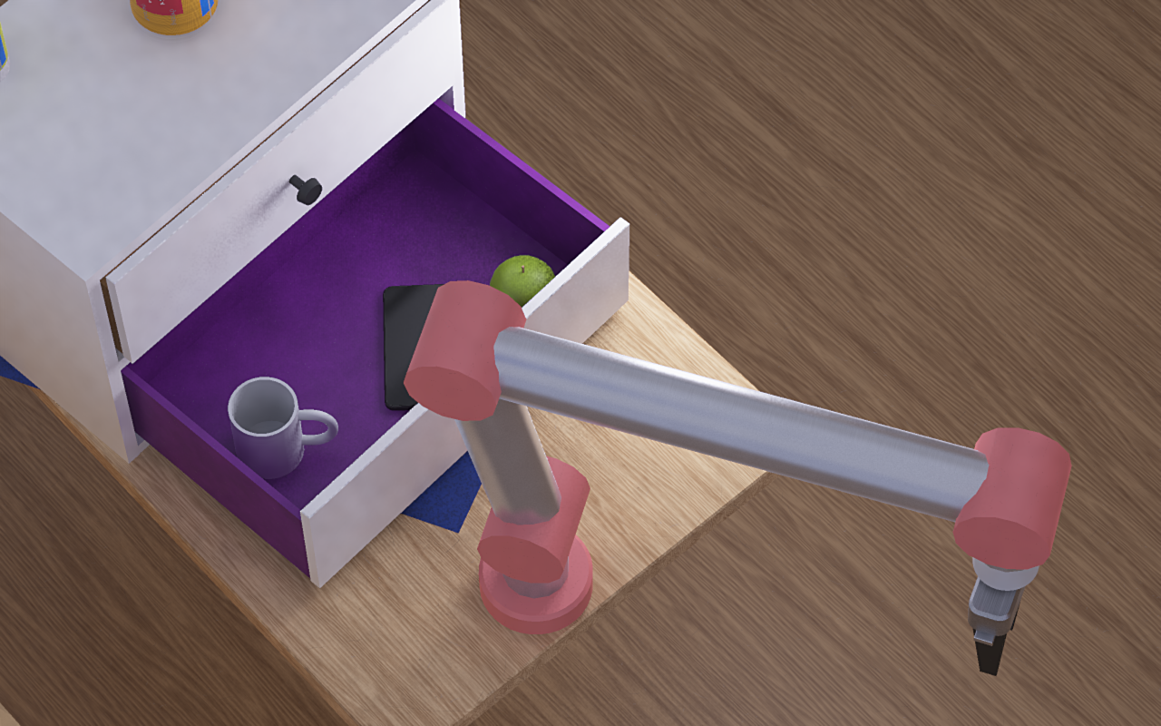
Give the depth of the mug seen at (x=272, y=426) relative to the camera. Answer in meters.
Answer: From the viewpoint of this photo, the mug seen at (x=272, y=426) is 3.29 m away.
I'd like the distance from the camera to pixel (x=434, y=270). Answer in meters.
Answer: The camera depth at pixel (x=434, y=270) is 3.39 m.
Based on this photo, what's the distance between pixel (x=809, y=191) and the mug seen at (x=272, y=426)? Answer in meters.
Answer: Measured point to point, pixel (x=809, y=191) and the mug seen at (x=272, y=426) are 1.13 m apart.
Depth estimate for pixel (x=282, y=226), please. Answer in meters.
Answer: Pixel (x=282, y=226) appears at a camera distance of 3.22 m.
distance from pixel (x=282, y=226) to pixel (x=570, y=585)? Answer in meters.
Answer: The vector from pixel (x=282, y=226) to pixel (x=570, y=585) has a length of 0.44 m.
